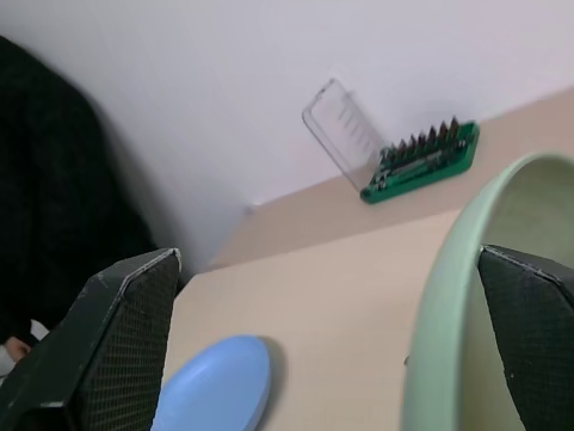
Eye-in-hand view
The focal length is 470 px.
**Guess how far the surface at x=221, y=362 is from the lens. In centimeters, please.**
54.2 centimeters

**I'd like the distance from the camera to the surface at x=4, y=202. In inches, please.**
35.4 inches

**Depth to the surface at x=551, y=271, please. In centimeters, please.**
7.8 centimeters

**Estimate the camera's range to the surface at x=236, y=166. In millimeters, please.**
905 millimeters

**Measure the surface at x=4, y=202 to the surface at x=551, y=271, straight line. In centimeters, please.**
101.4 centimeters

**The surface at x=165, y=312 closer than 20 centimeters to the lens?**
yep

